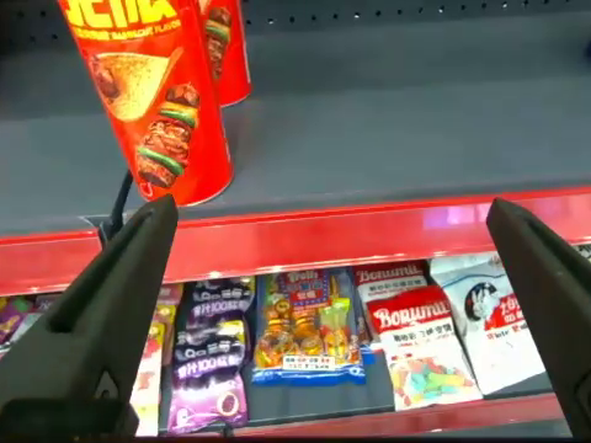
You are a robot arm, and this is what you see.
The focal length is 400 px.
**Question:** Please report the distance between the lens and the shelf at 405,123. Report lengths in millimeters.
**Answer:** ~317 mm

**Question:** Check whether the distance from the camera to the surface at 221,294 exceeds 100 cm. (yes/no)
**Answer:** no

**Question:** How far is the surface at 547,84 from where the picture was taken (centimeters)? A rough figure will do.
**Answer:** ~35 cm

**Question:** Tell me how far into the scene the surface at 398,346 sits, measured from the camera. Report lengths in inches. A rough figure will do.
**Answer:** ~23 in

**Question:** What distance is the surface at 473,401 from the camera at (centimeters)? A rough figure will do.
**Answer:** ~55 cm

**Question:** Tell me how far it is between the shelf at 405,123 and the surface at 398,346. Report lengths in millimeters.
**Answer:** ~372 mm

